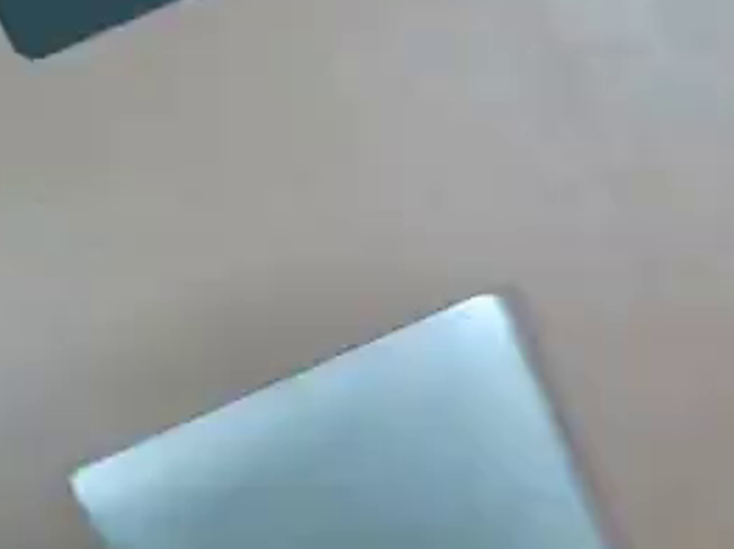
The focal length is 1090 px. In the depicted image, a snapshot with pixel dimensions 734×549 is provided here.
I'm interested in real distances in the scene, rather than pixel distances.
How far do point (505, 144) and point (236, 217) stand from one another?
12.3 centimetres

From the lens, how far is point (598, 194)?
48.5 cm

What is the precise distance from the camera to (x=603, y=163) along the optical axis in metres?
0.484

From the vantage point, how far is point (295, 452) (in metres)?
0.500

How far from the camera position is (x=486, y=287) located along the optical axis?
1.613 ft

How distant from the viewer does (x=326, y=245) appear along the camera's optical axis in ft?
1.619

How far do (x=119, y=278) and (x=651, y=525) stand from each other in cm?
27.1

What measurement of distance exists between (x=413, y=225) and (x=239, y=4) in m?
0.120

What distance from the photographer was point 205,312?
19.63 inches

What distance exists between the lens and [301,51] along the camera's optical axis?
0.487 metres

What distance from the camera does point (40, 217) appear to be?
0.498 m

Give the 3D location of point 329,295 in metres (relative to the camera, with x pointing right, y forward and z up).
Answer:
(-0.016, 0.495, -0.010)

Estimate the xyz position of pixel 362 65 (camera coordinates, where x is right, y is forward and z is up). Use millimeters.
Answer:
(-1, 486, 89)

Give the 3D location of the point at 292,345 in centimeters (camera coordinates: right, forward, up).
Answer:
(-3.3, 49.8, -3.3)

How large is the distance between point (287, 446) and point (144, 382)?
7.1cm

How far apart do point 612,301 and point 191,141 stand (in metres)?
0.200

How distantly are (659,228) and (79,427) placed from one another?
0.280 m

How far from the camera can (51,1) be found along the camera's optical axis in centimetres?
49.0
